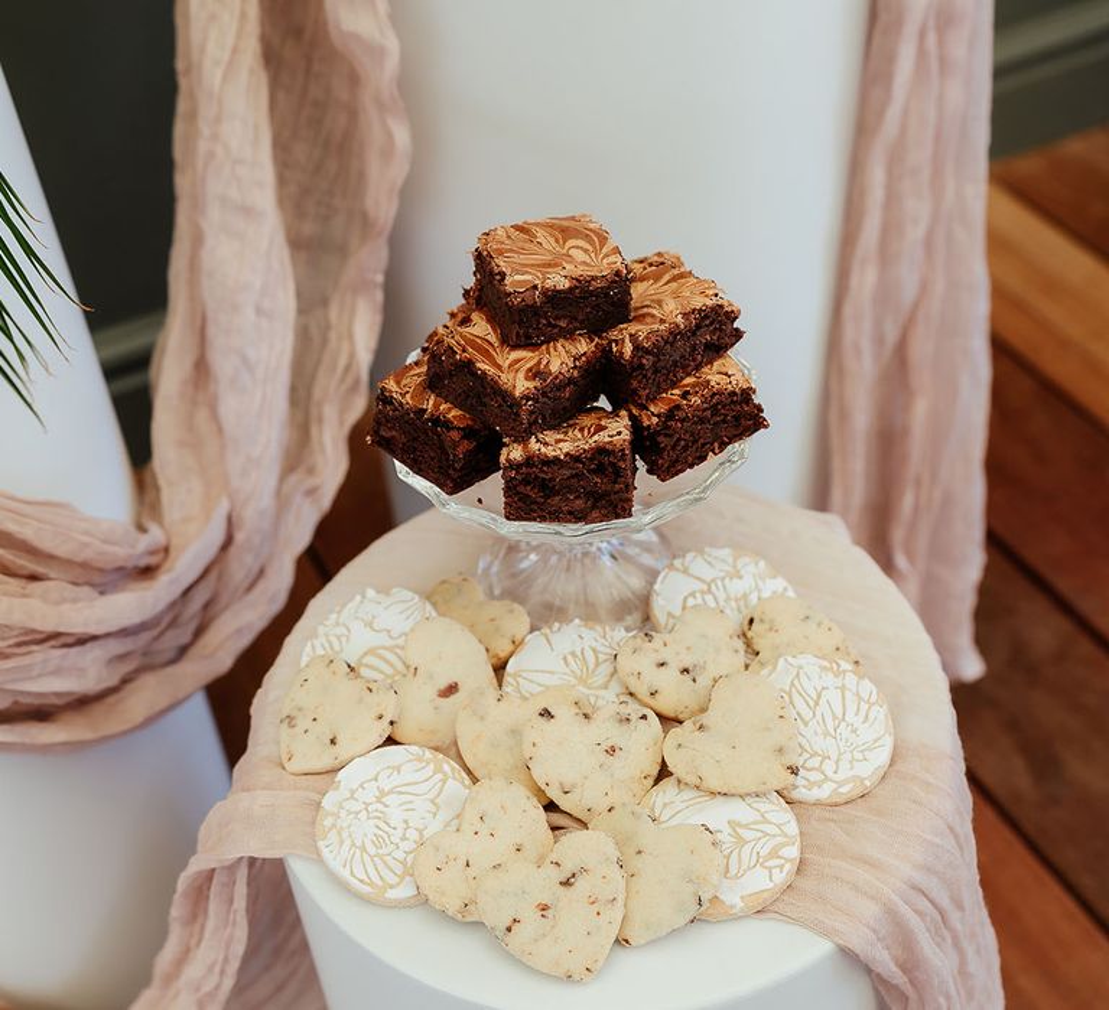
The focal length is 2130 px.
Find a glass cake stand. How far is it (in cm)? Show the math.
Pixel: (581, 549)
Edges: (480, 560), (745, 459)
Size in pixels = sqrt((745 - 480)**2 + (560 - 459)**2) = 284 px
Physical size ~ 14.2 cm
Distance = focal length * physical size / size in pixels = 2130 * 14.2 / 284 = 106.5 cm
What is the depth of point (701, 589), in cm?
104.3
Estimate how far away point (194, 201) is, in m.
1.169
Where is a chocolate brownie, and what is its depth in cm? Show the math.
Pixel: (511, 374)
Edges: (428, 358), (599, 391)
Size in pixels = sqrt((599 - 428)**2 + (391 - 358)**2) = 174 px
Physical size ~ 7.8 cm
Distance = focal length * physical size / size in pixels = 2130 * 7.8 / 174 = 95.5 cm
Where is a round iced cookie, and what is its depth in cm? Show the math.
Pixel: (387, 818)
Edges: (344, 885), (433, 751)
Size in pixels = sqrt((433 - 344)**2 + (885 - 751)**2) = 161 px
Physical size ~ 7.2 cm
Distance = focal length * physical size / size in pixels = 2130 * 7.2 / 161 = 95.3 cm
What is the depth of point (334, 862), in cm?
94.6
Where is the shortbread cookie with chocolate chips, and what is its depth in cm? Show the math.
Pixel: (558, 906)
Edges: (501, 942), (620, 866)
Size in pixels = sqrt((620 - 501)**2 + (942 - 866)**2) = 141 px
Physical size ~ 6.0 cm
Distance = focal length * physical size / size in pixels = 2130 * 6.0 / 141 = 90.6 cm
